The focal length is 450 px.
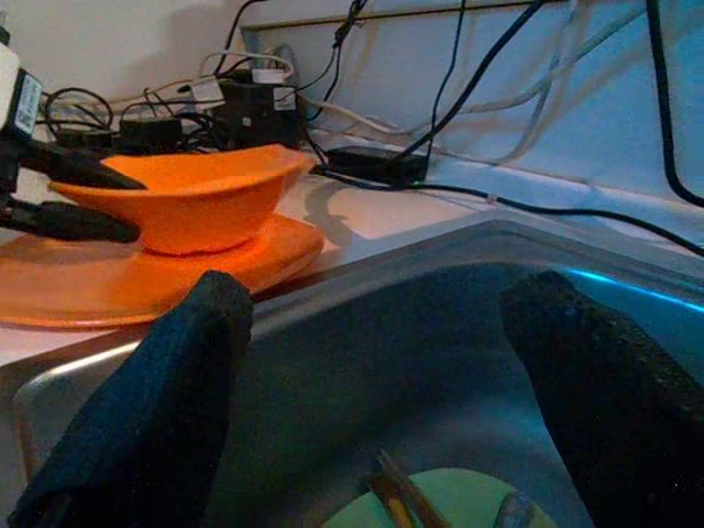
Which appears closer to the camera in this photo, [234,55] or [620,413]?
[620,413]

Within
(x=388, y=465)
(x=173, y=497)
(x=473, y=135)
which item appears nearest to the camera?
(x=173, y=497)

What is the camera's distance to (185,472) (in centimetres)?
6.4

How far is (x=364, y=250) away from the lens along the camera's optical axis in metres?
0.377

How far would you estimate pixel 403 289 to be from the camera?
0.338 m

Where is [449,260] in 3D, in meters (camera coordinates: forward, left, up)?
(0.366, -0.080, 0.000)

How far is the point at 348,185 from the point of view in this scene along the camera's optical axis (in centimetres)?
56.4

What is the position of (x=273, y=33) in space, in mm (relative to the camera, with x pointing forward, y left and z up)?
(779, 140, 401)

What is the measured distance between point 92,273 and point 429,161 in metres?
0.401

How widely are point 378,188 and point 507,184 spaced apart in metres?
0.150

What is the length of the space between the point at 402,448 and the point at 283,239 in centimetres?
21.8

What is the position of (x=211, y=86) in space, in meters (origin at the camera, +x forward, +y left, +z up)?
(0.705, 0.226, 0.278)

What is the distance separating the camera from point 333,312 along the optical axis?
300 mm

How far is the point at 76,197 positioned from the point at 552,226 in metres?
0.400

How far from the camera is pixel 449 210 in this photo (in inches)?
18.77

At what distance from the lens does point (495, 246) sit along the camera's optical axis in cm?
39.1

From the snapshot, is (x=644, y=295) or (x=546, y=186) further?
(x=546, y=186)

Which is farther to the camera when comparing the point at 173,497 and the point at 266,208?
the point at 266,208

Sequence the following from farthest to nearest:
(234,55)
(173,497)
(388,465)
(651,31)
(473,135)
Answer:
(234,55), (473,135), (388,465), (651,31), (173,497)

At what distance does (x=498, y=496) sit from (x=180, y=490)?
0.368 m

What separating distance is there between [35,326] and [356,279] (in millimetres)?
201

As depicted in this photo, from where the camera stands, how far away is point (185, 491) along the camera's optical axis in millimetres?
64

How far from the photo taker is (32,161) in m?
0.284
